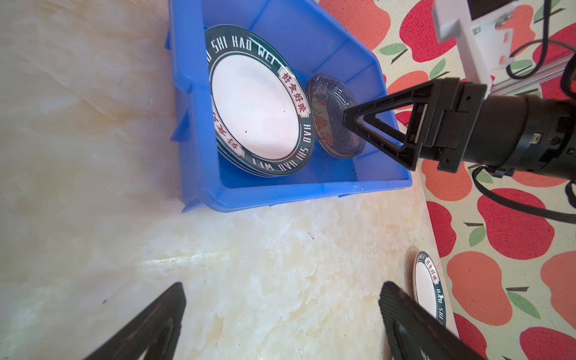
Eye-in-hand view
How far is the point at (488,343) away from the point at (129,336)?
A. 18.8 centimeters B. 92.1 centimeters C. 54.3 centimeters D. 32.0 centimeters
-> B
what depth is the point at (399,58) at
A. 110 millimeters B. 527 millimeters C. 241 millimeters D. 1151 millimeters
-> B
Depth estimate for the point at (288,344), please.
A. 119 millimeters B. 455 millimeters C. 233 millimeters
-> C
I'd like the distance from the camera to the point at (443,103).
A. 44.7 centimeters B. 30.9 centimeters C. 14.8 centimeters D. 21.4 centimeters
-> C
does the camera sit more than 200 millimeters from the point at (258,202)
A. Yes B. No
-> B
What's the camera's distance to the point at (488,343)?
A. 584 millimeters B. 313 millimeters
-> A
